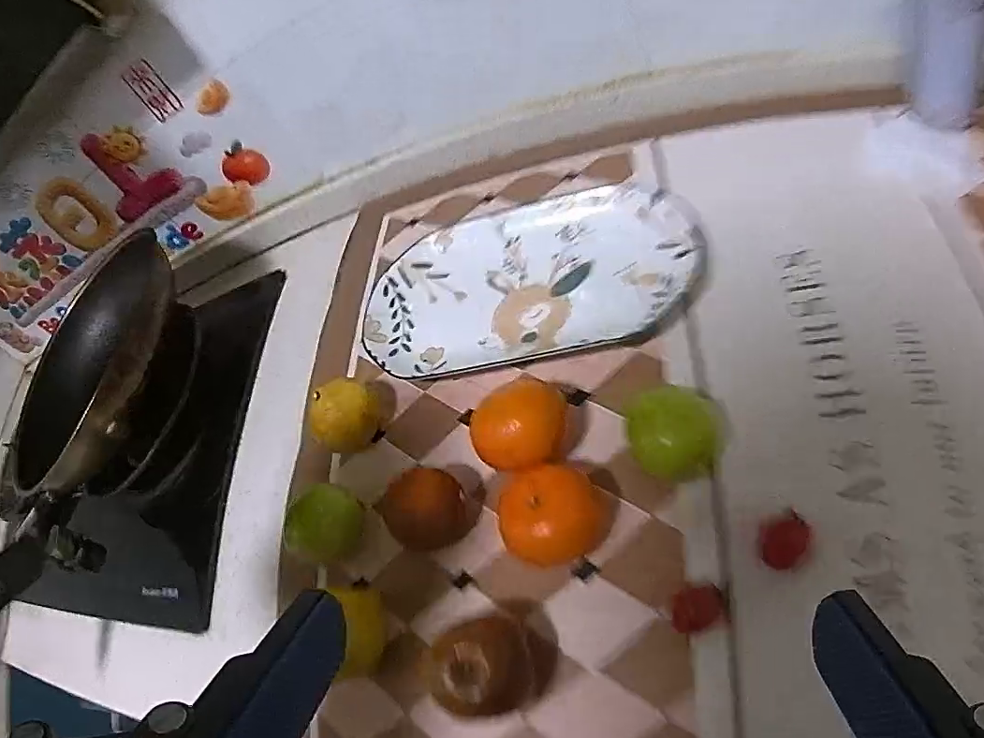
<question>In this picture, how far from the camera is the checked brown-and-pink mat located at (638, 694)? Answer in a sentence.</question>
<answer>The checked brown-and-pink mat lies at roughly 0.306 m from the camera.</answer>
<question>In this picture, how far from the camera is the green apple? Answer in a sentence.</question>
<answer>The green apple lies at roughly 0.323 m from the camera.</answer>
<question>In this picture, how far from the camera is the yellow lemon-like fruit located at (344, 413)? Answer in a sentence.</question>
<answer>The yellow lemon-like fruit located at (344, 413) lies at roughly 0.408 m from the camera.</answer>
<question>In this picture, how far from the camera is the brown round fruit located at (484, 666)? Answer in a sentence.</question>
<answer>The brown round fruit located at (484, 666) lies at roughly 0.283 m from the camera.</answer>
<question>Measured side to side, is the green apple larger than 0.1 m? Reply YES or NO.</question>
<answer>NO.</answer>
